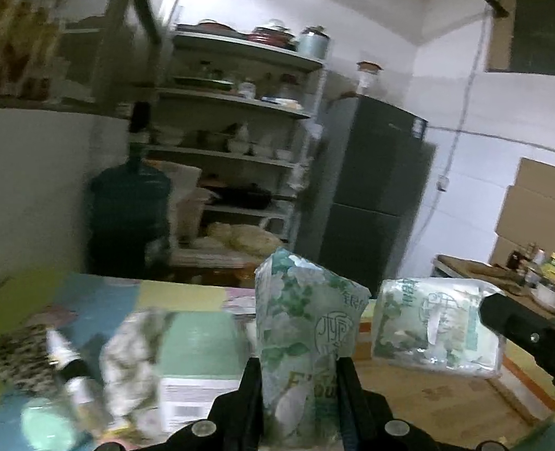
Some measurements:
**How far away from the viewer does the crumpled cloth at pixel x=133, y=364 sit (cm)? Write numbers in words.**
Nineteen centimetres.

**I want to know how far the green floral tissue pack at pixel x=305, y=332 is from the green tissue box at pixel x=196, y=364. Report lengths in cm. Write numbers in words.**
Fourteen centimetres.

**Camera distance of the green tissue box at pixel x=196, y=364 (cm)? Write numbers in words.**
Twenty-one centimetres.

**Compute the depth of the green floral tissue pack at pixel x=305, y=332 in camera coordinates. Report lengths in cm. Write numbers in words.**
Eleven centimetres.

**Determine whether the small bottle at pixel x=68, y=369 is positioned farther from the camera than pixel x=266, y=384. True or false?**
True.

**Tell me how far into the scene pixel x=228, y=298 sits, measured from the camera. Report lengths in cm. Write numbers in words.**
Forty-five centimetres.

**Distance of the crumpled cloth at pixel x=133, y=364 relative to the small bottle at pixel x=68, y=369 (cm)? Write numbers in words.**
Seven centimetres.

